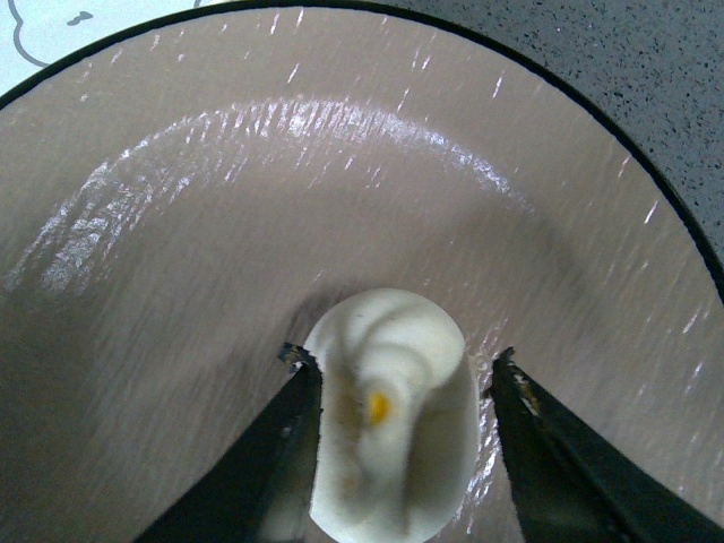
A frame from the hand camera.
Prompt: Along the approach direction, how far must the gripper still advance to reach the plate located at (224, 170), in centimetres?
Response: 5.8 centimetres

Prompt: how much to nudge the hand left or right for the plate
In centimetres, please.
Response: left 5.1 centimetres

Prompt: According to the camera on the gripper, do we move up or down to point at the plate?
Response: up

